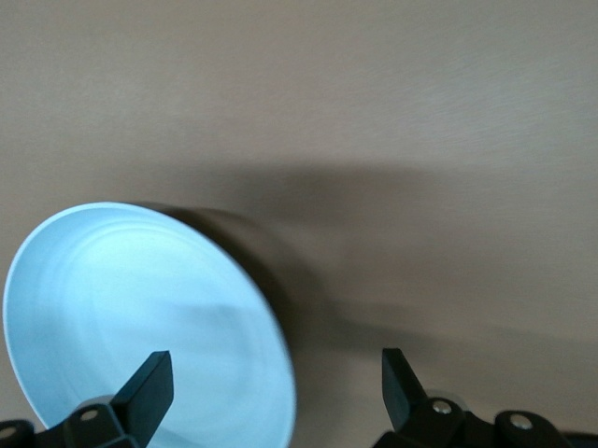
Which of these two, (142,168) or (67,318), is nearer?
(142,168)

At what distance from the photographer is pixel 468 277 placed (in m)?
0.177

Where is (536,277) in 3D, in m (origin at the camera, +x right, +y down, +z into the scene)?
(0.111, 0.025, 0.169)

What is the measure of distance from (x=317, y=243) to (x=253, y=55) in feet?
0.341

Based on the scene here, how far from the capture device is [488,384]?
183mm

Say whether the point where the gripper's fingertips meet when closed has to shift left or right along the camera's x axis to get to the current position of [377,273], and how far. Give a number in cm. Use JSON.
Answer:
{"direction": "right", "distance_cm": 5.0}

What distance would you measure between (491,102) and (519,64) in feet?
0.061

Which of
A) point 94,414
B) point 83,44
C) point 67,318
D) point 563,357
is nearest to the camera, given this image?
point 94,414

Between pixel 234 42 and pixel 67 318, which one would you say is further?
pixel 67 318

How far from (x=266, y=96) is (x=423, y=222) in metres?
0.103

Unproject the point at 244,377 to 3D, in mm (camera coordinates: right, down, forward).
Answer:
(-34, 91, 215)

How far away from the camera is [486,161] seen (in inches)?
6.58

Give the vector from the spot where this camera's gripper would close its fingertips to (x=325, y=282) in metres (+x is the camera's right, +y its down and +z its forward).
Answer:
(0.024, -0.029, 0.034)

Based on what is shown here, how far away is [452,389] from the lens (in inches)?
7.40

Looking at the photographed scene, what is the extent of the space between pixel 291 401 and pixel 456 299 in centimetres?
9.8

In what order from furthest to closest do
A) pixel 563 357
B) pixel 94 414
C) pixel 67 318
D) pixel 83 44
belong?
pixel 67 318
pixel 83 44
pixel 563 357
pixel 94 414

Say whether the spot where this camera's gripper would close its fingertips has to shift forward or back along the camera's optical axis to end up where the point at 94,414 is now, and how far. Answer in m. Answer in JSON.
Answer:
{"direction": "back", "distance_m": 0.060}

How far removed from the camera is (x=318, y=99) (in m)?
0.183

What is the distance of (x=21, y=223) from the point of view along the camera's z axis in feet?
0.817

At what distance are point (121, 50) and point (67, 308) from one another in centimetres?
17.0

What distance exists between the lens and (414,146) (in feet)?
0.572

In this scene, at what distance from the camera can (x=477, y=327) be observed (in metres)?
0.180

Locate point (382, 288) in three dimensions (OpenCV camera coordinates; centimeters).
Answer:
(4.3, 3.3, 19.0)

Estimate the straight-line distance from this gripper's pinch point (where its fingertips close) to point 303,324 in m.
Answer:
0.043

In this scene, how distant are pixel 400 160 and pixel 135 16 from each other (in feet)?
0.548

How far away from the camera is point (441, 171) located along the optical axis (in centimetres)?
17.3

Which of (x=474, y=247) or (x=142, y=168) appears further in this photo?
(x=142, y=168)
